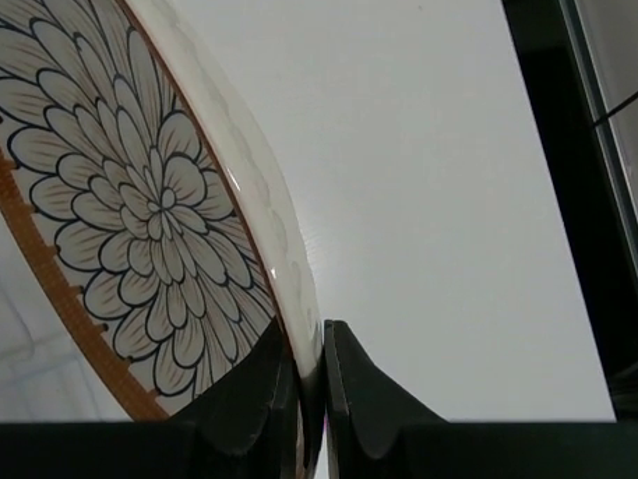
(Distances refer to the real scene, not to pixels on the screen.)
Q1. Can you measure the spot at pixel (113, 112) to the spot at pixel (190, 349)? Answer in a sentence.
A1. It's about 92 millimeters.

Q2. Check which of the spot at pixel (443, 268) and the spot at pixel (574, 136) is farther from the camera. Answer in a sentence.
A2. The spot at pixel (574, 136) is the farther one.

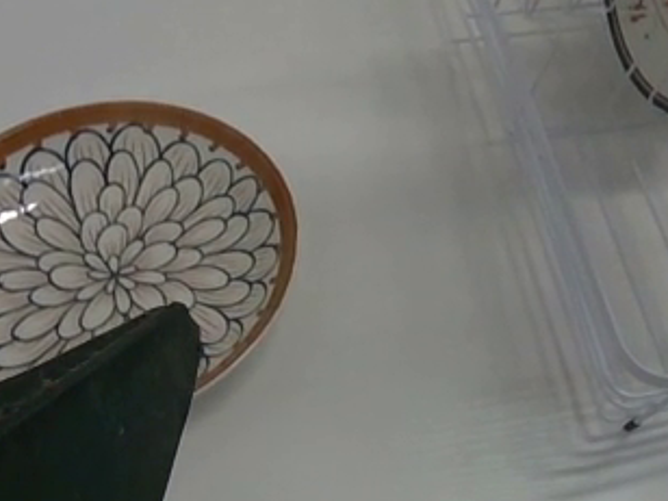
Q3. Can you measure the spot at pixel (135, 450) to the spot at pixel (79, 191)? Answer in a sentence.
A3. It's about 414 millimeters.

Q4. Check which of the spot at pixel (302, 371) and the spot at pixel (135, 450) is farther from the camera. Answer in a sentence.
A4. The spot at pixel (302, 371) is the farther one.

